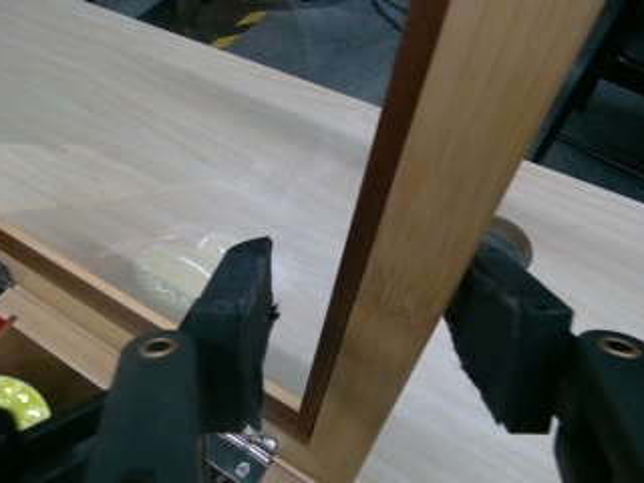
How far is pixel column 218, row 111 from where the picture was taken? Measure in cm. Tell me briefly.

Maybe 35.5 cm.

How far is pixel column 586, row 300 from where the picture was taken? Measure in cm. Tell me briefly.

Maybe 26.5 cm.

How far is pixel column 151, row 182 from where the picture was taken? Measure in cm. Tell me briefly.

Maybe 31.5 cm.

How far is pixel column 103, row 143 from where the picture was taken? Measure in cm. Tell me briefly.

Maybe 33.5 cm.

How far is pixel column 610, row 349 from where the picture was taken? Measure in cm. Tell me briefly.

Maybe 6.5 cm.

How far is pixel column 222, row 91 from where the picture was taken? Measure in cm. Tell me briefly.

Maybe 36.8 cm.

